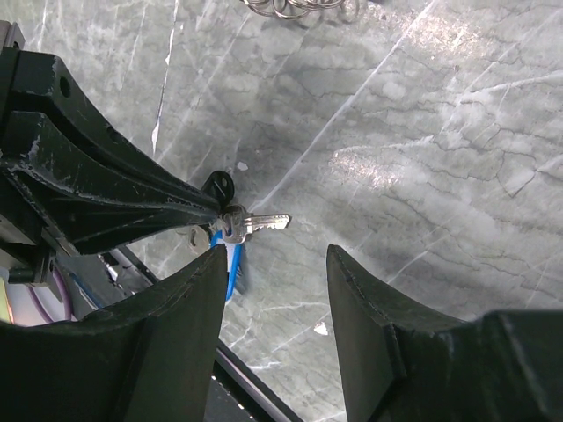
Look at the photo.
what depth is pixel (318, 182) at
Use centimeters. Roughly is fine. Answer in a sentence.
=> The distance between the camera and pixel (318, 182) comes out to 18 cm.
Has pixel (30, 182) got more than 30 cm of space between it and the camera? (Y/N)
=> N.
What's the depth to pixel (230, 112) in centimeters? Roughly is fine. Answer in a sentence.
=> The camera is separated from pixel (230, 112) by 21 cm.
